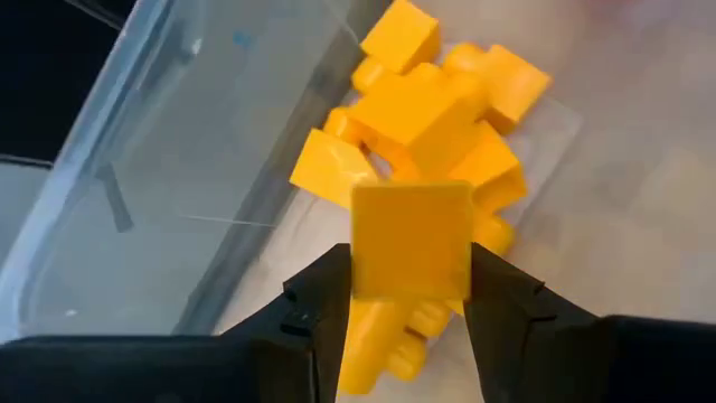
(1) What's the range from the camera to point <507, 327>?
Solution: approx. 7.4 centimetres
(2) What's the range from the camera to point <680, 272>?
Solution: approx. 20.1 centimetres
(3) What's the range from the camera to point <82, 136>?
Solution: approx. 12.3 centimetres
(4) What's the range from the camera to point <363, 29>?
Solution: approx. 24.0 centimetres
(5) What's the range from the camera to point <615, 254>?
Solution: approx. 20.9 centimetres
